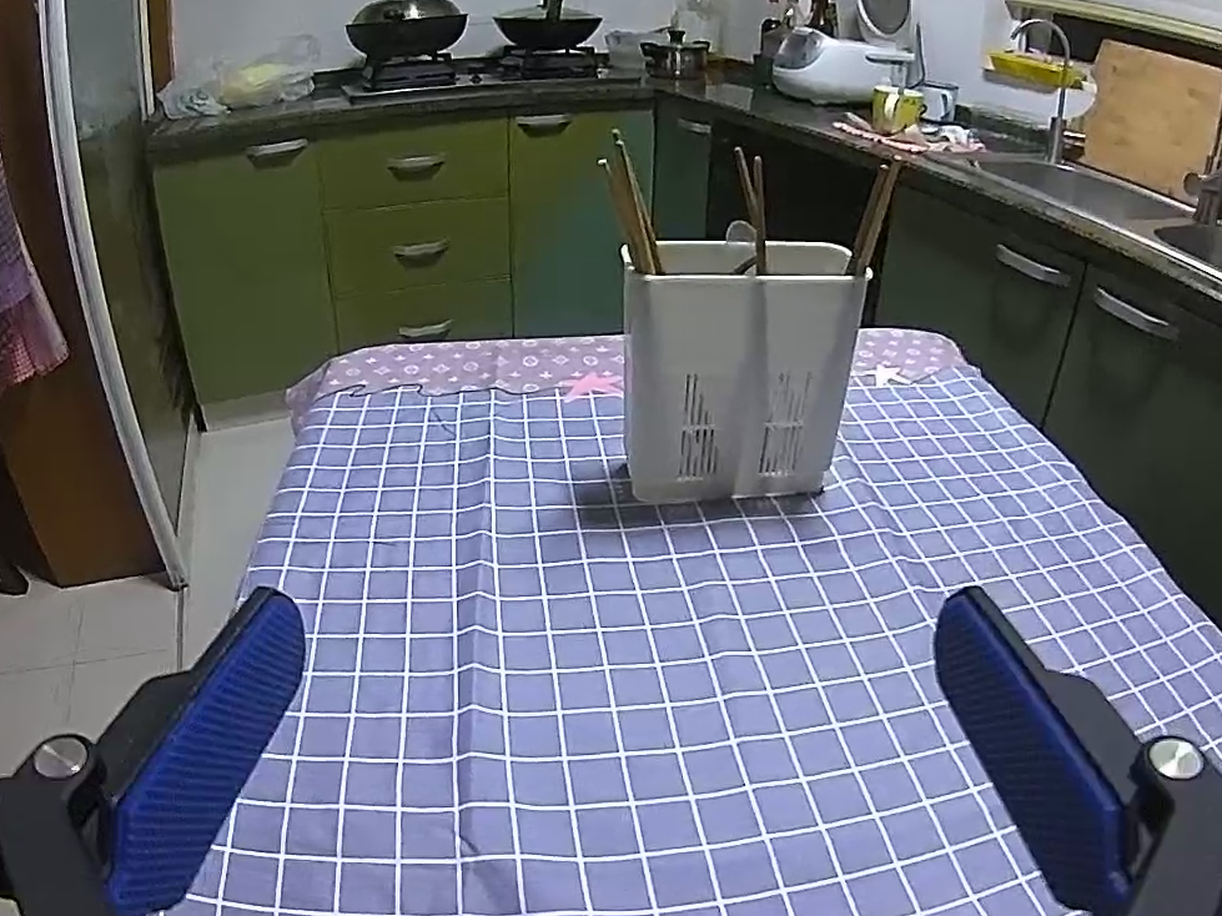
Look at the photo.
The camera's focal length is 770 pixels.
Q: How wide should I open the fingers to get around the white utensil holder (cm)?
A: Roughly 14.0 centimeters.
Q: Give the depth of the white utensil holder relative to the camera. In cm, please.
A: Depth: 45.1 centimeters.
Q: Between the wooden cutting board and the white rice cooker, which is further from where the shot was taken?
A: That's the white rice cooker.
